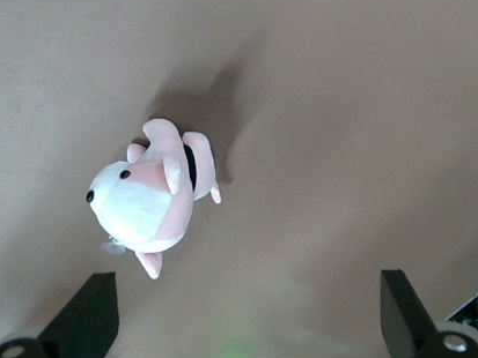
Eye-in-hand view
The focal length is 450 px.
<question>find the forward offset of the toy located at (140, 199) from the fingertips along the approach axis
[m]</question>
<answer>0.293 metres</answer>
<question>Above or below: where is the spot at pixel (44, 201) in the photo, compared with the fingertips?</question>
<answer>Above</answer>
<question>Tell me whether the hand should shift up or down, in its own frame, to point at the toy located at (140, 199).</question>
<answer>Down</answer>
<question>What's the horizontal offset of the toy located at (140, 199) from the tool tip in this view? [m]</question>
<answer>Left: 0.128 metres</answer>
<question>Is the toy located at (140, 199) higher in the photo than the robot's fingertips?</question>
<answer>Yes</answer>
